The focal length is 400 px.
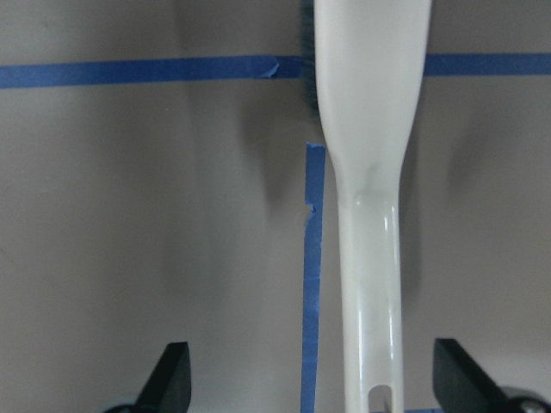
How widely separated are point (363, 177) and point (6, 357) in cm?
25.3

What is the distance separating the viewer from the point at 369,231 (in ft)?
0.556

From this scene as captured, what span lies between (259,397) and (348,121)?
0.702 feet

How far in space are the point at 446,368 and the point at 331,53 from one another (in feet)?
0.376

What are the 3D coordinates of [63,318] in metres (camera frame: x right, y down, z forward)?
(-0.131, 0.068, 0.243)

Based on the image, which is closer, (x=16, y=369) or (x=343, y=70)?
(x=343, y=70)

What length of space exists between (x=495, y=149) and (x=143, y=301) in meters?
0.215

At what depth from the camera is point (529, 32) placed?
0.184 meters

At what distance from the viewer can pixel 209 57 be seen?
18.3cm

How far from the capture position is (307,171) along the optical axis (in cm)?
20.8

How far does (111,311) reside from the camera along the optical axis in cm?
24.2

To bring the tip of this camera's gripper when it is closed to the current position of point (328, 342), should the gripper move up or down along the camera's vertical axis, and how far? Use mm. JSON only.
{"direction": "down", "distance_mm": 30}

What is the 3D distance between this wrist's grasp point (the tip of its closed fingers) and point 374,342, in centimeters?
4.3

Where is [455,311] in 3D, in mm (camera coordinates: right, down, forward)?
(113, 65, 253)

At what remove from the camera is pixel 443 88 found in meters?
0.193

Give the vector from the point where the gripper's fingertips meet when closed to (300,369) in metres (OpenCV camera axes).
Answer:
(0.003, 0.051, 0.108)

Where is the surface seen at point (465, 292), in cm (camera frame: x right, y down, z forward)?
(11.6, 5.3, 24.7)

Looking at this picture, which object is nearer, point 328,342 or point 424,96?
point 424,96

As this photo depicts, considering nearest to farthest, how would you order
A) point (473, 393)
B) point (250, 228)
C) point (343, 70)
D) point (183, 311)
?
point (473, 393)
point (343, 70)
point (250, 228)
point (183, 311)

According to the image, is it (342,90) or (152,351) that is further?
(152,351)

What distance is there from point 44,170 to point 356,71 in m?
0.162

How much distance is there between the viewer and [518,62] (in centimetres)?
18.9

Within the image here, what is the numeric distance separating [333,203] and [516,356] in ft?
0.585

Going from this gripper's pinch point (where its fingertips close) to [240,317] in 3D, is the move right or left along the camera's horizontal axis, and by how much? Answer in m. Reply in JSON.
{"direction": "left", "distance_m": 0.035}

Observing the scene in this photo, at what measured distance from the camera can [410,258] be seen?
234 millimetres

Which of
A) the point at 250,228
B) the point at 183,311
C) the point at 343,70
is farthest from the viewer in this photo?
the point at 183,311

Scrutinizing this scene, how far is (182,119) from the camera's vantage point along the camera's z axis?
194 millimetres
